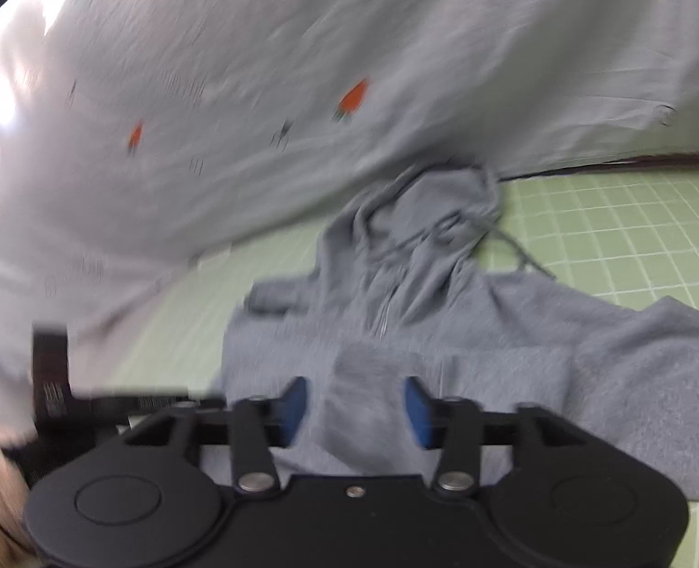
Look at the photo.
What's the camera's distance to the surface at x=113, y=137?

That's 55.7 cm.

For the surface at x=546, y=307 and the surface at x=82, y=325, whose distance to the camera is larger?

The surface at x=82, y=325 is the farther one.

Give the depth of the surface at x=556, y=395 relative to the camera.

About 17.7 cm.

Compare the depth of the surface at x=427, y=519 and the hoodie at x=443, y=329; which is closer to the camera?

That's the surface at x=427, y=519.

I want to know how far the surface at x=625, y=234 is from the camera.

Close to 27.3 cm.

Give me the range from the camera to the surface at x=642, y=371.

Roughly 16.8 cm from the viewpoint.

